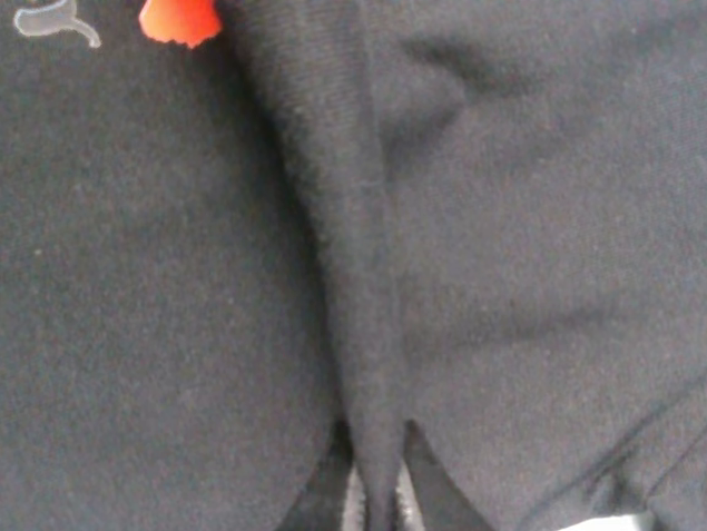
How far away does the spot at pixel <627, 179> sit from the point where this was shot?
Roughly 14.3 cm.
What is the direct line distance between the spot at pixel <627, 179> and the spot at pixel <71, 286>?
Roughly 11.3 cm.
how far apart the spot at pixel <433, 141> and the spot at pixel <175, 262>
Roughly 5.5 cm.
How far back from the lens is the spot at pixel <433, 141>?
Roughly 13.3 cm.
What's the camera's distance to the spot at pixel <175, 262>?
Roughly 12.7 cm.
depth from camera for the spot at pixel <60, 313>
Roughly 12.6 cm.
